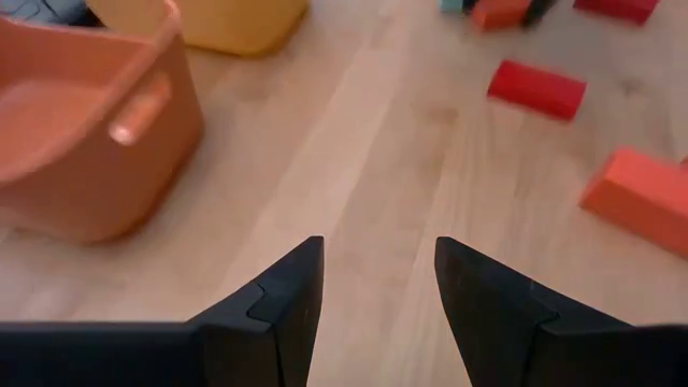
[request] Looking at a transparency of this image from the side where it reads correctly, is the red block at (529, 86) to the left or right?
[reply] right
[request] To correct an aim that landed on the red block at (529, 86) when the red-orange bar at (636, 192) was the target, which way in the image should it move, left or right?
[reply] right
[request] If the red-orange bar is the target, is a leftward correction in the camera view the wrong move?
[reply] yes
[request] Scanning the photo from top to bottom, do you reach the red-orange bar before the red block at (529, 86)?
[reply] no
[request] Cutting away the image from the top down, is the red block at (529, 86) gone before the red-orange bar?
[reply] yes
